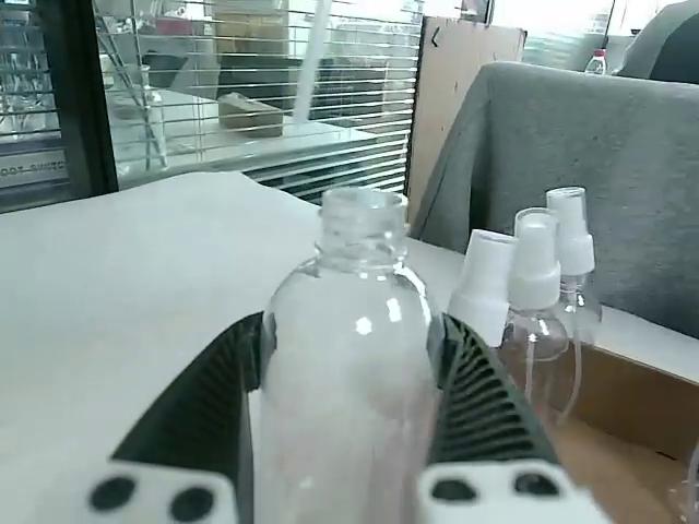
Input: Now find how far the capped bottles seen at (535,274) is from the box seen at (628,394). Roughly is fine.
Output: 5 inches
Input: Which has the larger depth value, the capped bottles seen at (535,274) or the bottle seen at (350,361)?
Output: the capped bottles
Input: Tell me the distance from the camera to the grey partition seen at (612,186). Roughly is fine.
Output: 18 inches
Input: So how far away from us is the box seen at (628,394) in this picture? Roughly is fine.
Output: 11 inches
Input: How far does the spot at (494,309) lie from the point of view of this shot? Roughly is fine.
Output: 8 inches
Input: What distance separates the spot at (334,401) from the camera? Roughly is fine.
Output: 5 inches
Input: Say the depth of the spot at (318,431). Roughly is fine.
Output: 5 inches
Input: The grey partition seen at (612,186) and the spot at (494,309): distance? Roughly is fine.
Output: 13 inches
